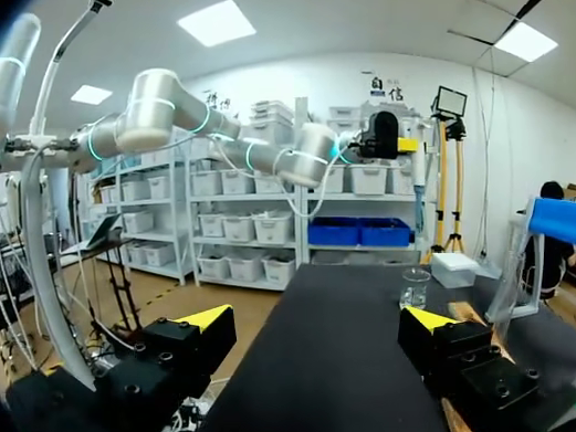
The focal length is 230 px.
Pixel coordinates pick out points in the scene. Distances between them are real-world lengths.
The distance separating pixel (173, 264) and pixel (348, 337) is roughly 2.84 m.
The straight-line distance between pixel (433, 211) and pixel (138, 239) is 3.85 m.
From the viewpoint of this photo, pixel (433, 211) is 2.03 m away.
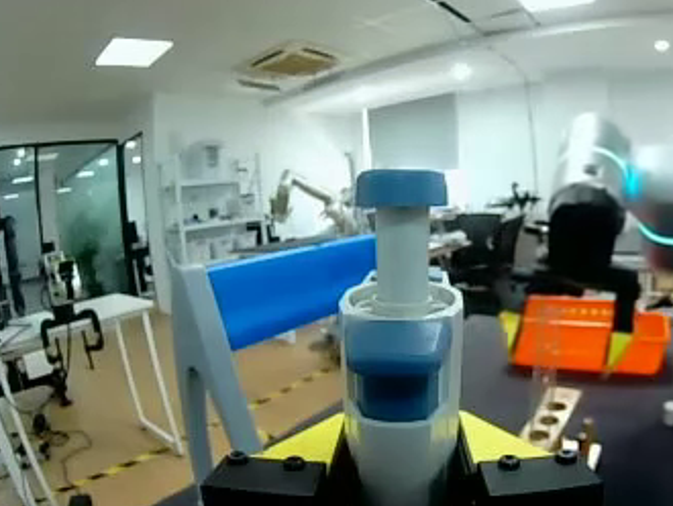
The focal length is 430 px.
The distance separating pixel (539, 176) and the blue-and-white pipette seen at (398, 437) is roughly 5.64 m.
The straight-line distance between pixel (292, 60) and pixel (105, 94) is 2.26 m.
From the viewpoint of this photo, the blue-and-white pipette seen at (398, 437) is 0.08 m away.
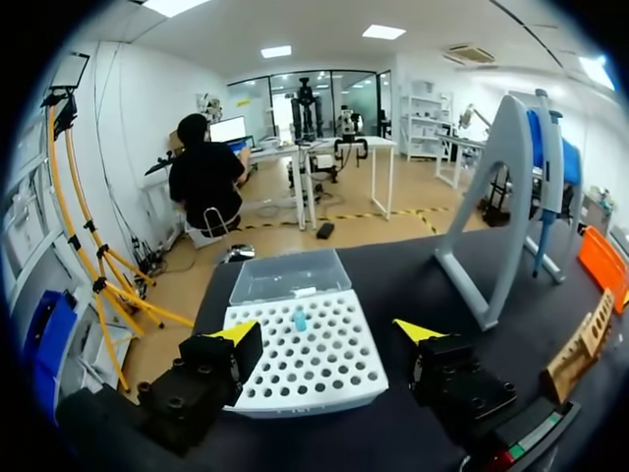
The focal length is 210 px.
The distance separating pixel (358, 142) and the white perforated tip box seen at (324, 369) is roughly 1.60 m.
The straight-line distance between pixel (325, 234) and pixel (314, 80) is 4.76 m.
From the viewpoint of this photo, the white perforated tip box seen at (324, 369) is 0.14 m away.
